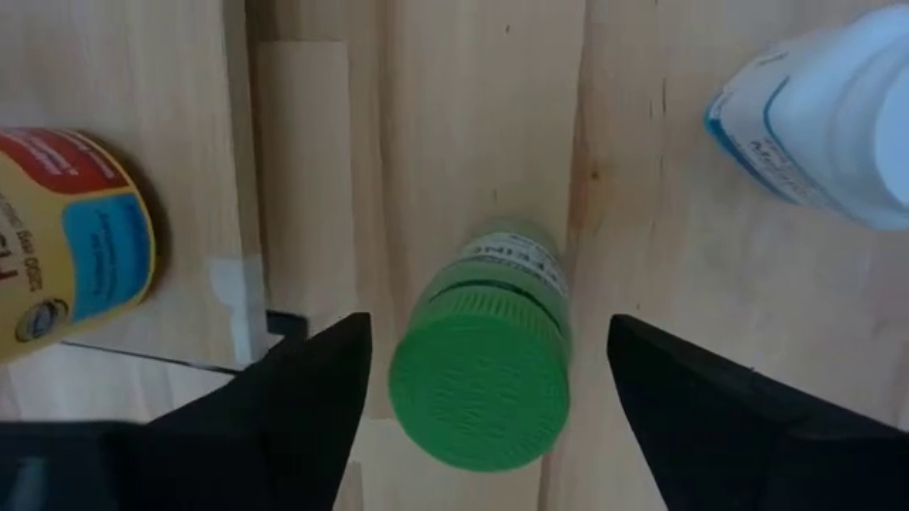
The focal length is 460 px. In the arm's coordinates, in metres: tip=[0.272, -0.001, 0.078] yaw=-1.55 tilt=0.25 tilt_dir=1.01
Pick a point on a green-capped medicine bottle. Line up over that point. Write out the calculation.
Green-capped medicine bottle: pixel (480, 376)
Going straight down, the gripper lands at: (500, 339)
Offset right in the image ≈ -0.004 m
Offset up in the image ≈ -0.008 m
Image right, in the arm's axes = (cos(yaw), sin(yaw)) = (cos(-1.55), sin(-1.55)) = (0.021, -1.000)
Image up, in the arm's axes = (-sin(yaw), cos(yaw)) = (1.000, 0.021)
Move = offset right * image right + offset up * image up = -0.004 * (0.021, -1.000) + (-0.008) * (1.000, 0.021) = (-0.008, 0.004) m
Target = tip + move = (0.272, -0.001) + (-0.008, 0.004) = (0.264, 0.003) m
Distance to move = sqrt((-0.008)^2 + 0.004^2) = 0.009 m
Lined up before the move (within 0.02 m)? 0.009 < 0.02, so yes
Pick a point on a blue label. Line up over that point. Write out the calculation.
Blue label: pixel (759, 139)
Going straight down, the gripper lands at: (500, 339)
Offset right in the image ≈ 0.067 m
Offset up in the image ≈ 0.049 m
Image right, in the arm's axes = (cos(yaw), sin(yaw)) = (cos(-1.55), sin(-1.55)) = (0.021, -1.000)
Image up, in the arm's axes = (-sin(yaw), cos(yaw)) = (1.000, 0.021)
Move = offset right * image right + offset up * image up = 0.067 * (0.021, -1.000) + 0.049 * (1.000, 0.021) = (0.050, -0.066) m
Target = tip + move = (0.272, -0.001) + (0.050, -0.066) = (0.322, -0.067) m
Distance to move = sqrt(0.050^2 + (-0.066)^2) = 0.083 m
Lined up before the move (within 0.02 m)? 0.083 >= 0.02, so no
